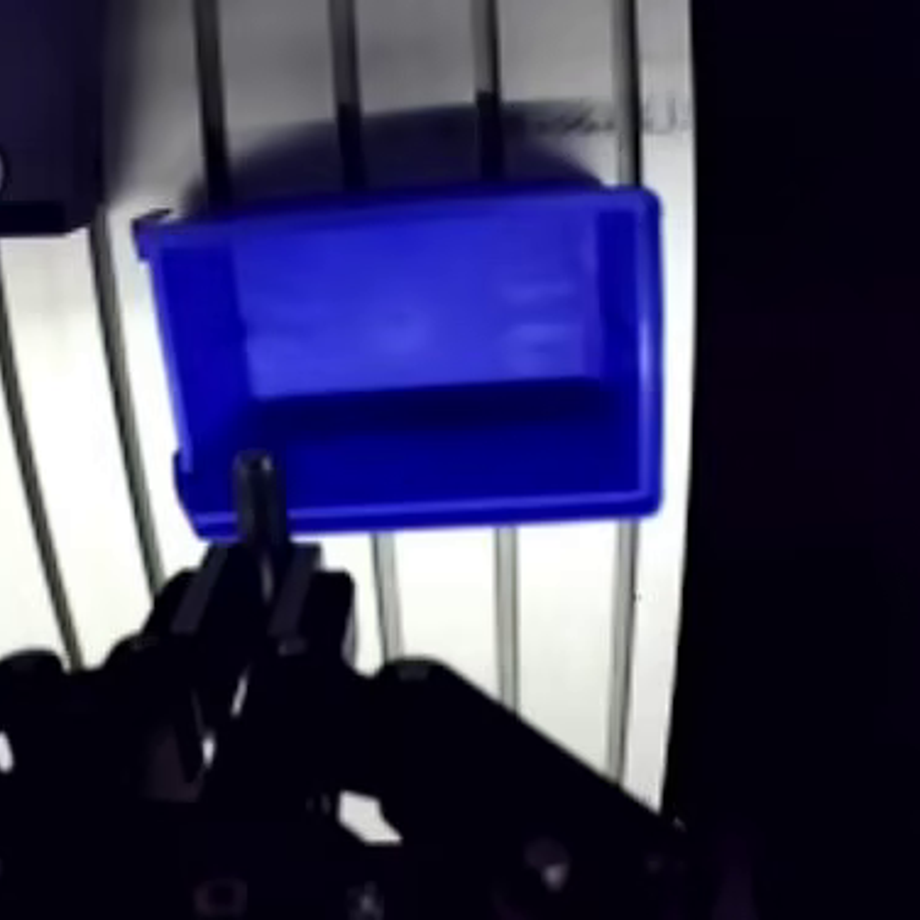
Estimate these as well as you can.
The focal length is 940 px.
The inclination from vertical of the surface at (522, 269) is 89°.
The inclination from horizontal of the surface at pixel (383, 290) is 0°.
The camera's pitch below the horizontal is 69°.
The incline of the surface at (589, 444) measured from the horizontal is 82°.
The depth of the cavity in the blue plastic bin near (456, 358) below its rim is 7.2 centimetres.
